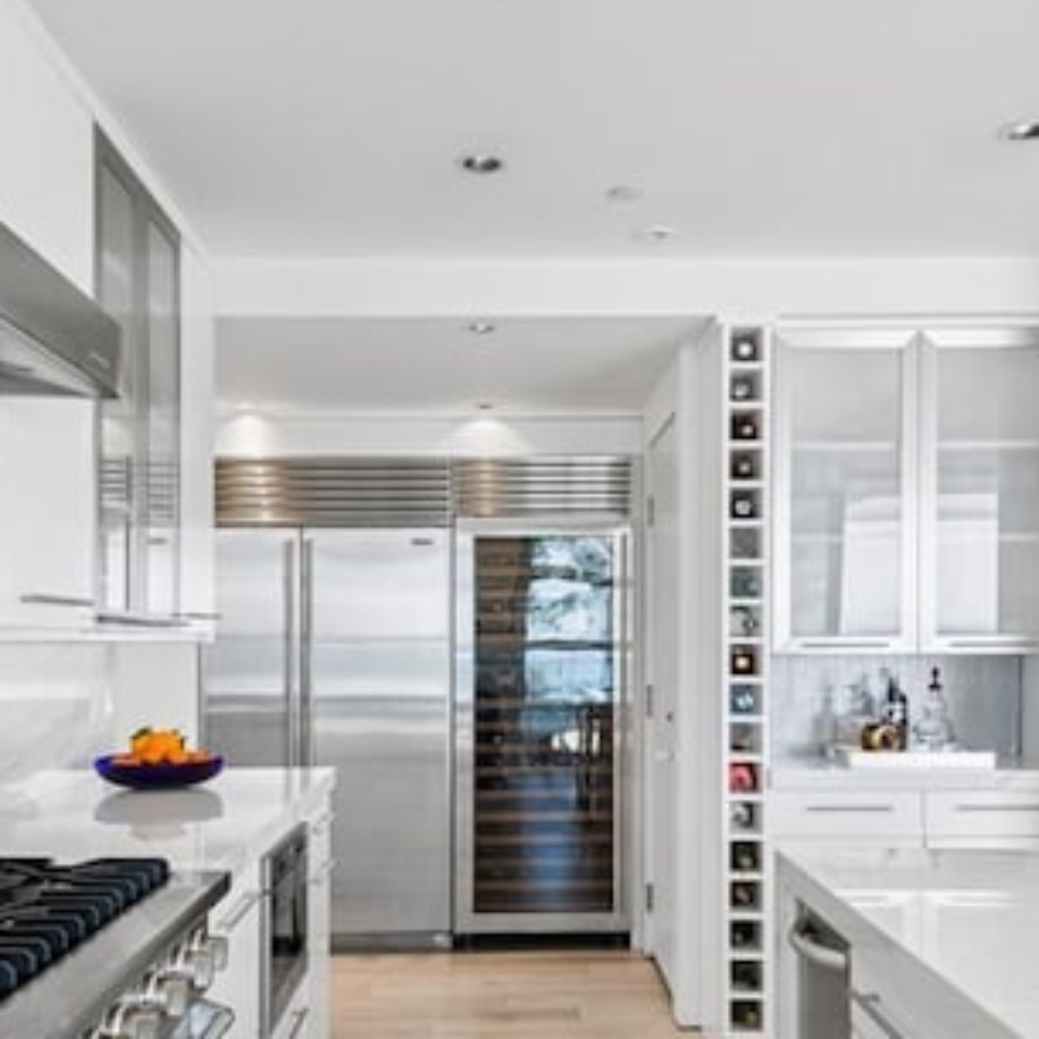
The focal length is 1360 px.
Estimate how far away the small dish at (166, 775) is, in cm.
330.5
